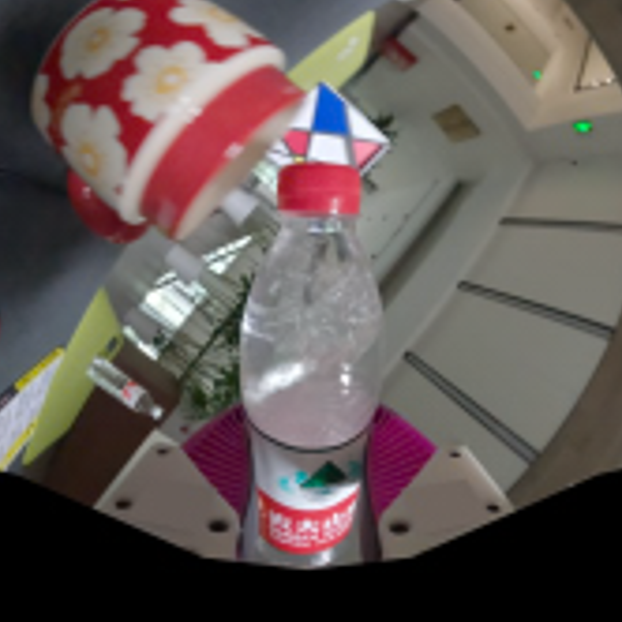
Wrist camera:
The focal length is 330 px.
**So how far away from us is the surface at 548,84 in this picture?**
3.357 m

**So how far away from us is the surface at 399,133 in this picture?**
5.910 m

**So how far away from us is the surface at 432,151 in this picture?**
5.701 m

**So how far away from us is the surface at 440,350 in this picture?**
3.797 m

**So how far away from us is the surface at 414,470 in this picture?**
0.096 m

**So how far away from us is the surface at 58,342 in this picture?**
0.339 m

